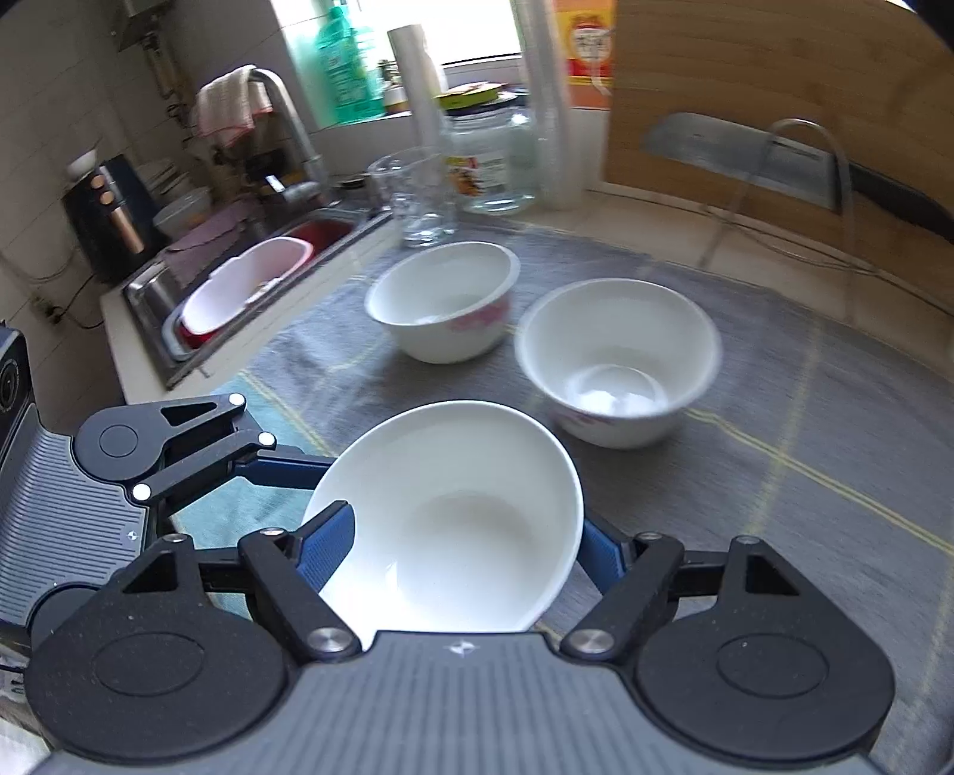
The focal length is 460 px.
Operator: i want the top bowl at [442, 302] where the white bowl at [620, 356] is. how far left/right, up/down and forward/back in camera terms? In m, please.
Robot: right 0.117 / down 0.050 / back 0.073
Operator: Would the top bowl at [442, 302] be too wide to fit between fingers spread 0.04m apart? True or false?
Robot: True.
